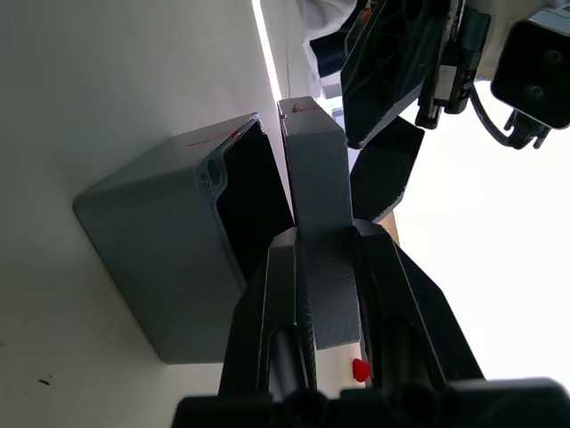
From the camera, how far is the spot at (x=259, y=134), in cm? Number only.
16.3

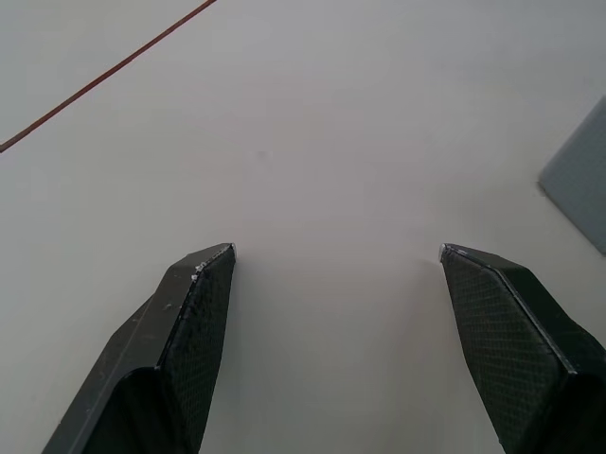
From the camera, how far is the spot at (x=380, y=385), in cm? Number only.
8.7

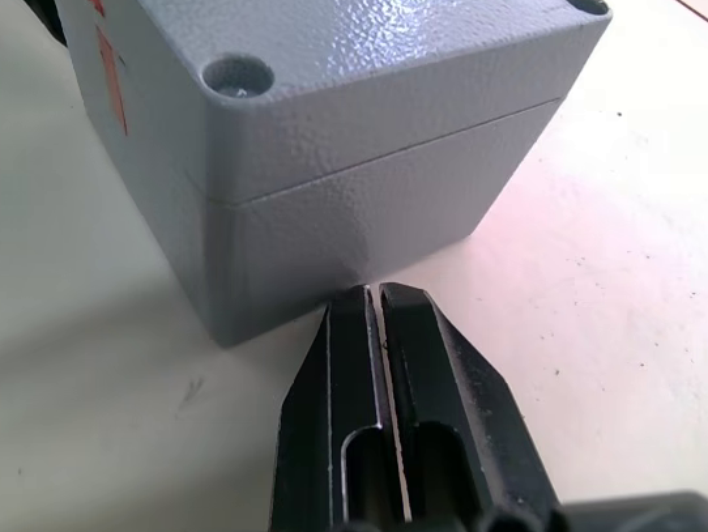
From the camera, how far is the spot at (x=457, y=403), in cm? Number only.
6.5

